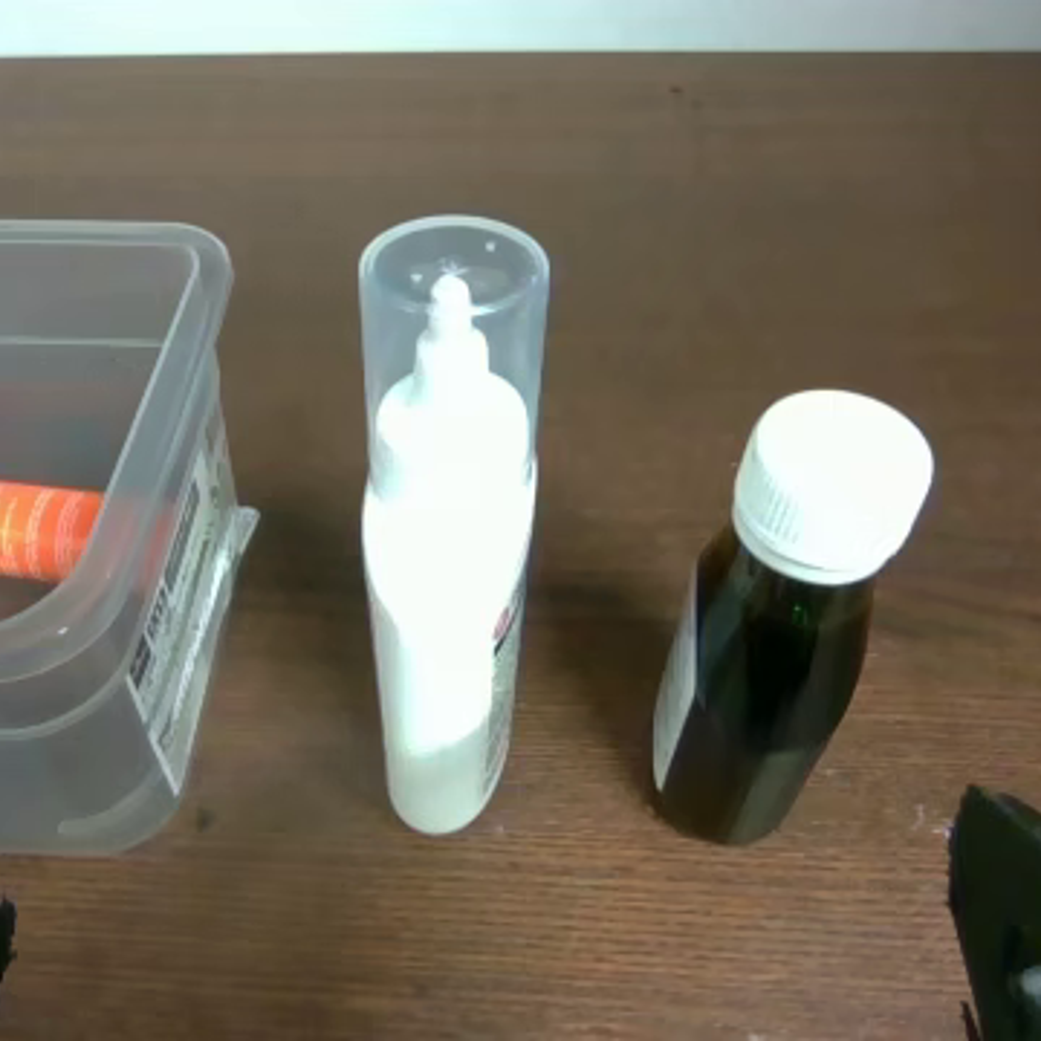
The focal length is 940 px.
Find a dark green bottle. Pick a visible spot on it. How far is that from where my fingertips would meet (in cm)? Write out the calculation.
Where the fingertips would meet: pixel (423, 861), depth ~ 9.5 cm
Dark green bottle: pixel (834, 475), depth ~ 15.4 cm
Ahead = object depth - fingertip depth = 15.4 - 9.5 = 5.9 cm
Right of the fingertips ~ 6.7 cm
Down from the fingertips ~ -4.2 cm
Total distance = sqrt(ahead**2 + right**2 + down**2) = sqrt(5.9**2 + 6.7**2 + (-4.2)**2) = 9.9 cm
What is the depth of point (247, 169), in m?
0.466
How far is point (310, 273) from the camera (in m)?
0.401
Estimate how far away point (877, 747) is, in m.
0.242
